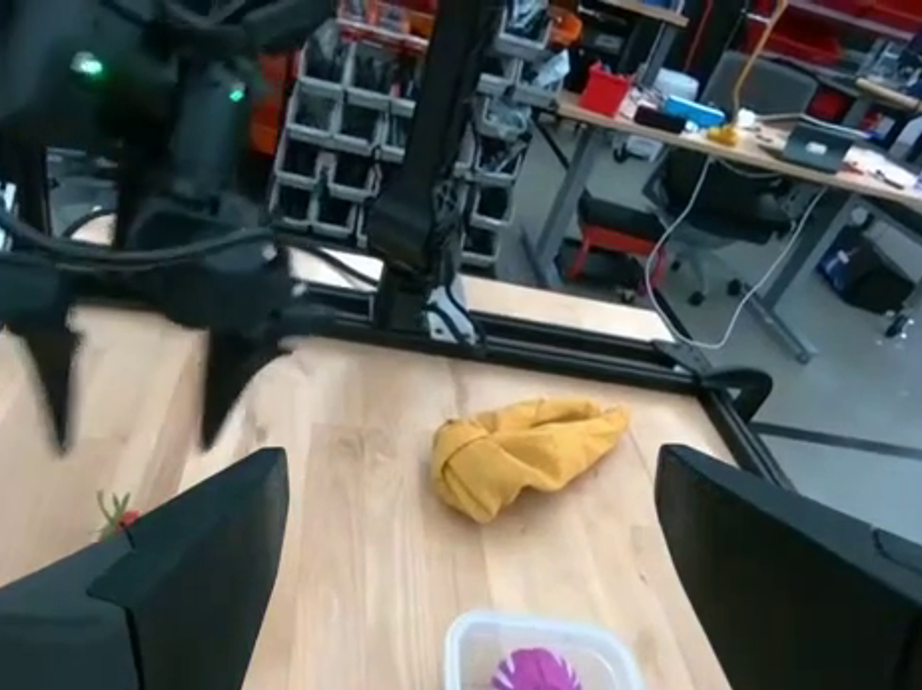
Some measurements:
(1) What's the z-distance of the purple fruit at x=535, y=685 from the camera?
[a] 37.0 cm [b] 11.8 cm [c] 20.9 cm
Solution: a
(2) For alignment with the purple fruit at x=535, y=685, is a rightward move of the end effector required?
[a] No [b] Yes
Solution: b
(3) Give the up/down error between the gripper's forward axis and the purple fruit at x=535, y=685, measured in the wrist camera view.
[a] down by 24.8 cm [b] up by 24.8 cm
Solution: a
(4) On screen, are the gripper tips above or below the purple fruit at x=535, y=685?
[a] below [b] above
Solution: b
